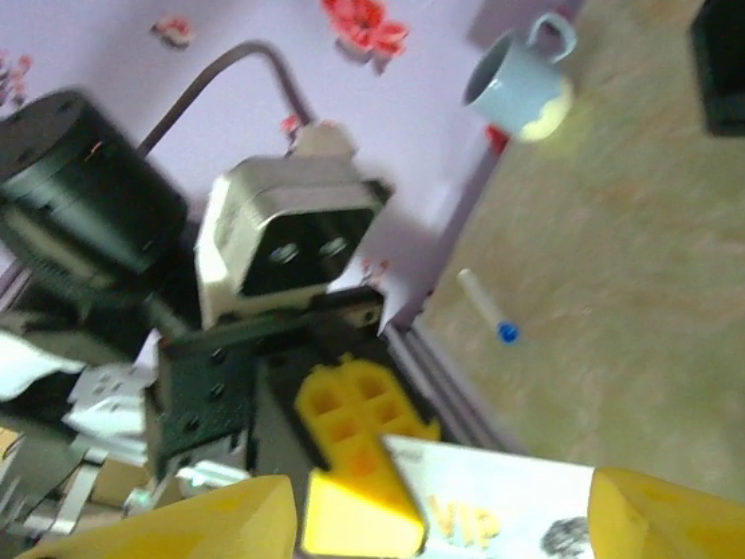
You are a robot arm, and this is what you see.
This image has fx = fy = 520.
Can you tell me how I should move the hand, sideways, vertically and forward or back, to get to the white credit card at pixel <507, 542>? Shift 18 mm to the right, 44 mm down and 27 mm forward.
